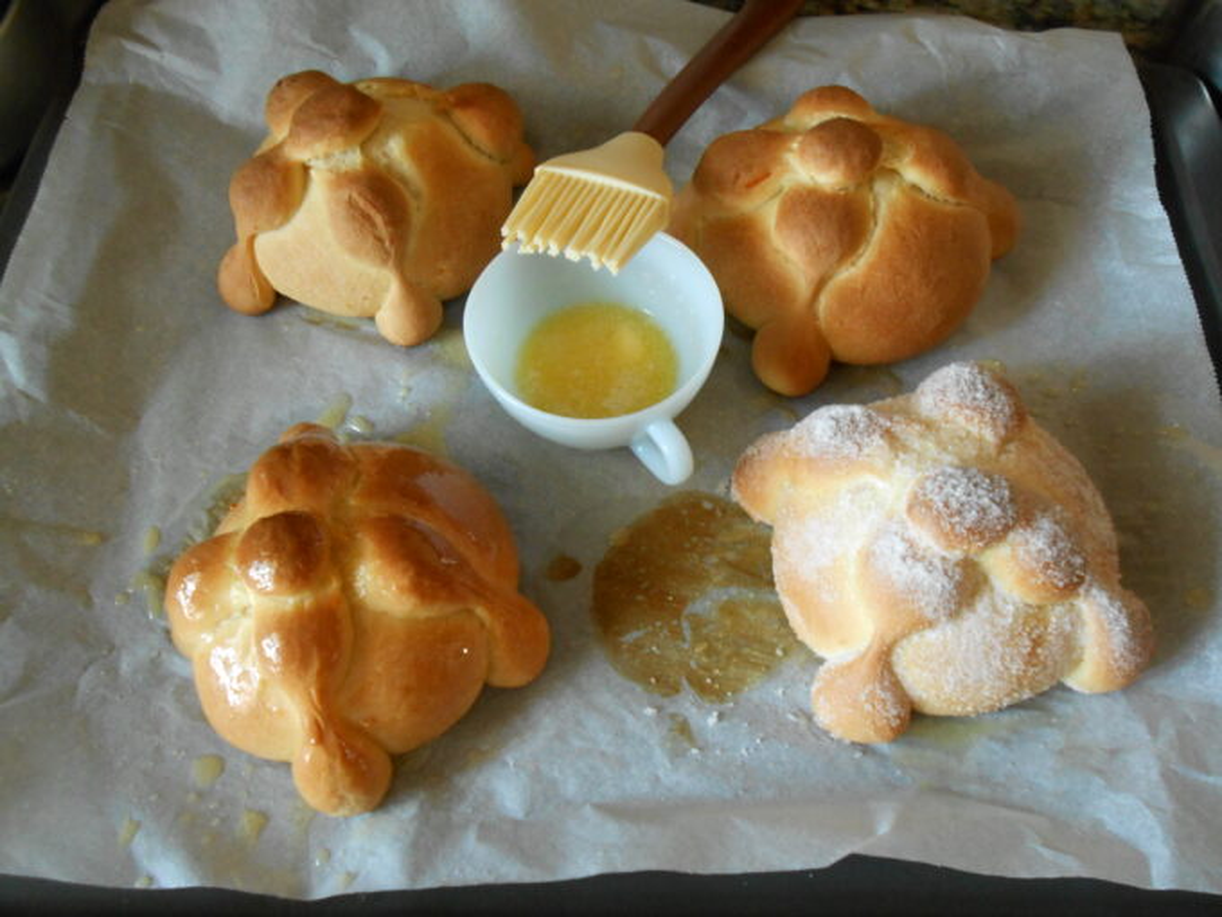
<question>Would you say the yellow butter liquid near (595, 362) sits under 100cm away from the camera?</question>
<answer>Yep</answer>
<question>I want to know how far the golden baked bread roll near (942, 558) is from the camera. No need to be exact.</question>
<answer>52cm</answer>
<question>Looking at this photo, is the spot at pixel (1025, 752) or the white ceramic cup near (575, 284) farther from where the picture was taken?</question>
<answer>The white ceramic cup near (575, 284)</answer>
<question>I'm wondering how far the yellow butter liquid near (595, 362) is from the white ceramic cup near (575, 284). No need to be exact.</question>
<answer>3cm</answer>
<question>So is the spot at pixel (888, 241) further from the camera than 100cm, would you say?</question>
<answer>Nope</answer>
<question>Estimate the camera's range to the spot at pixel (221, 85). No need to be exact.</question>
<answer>64cm</answer>
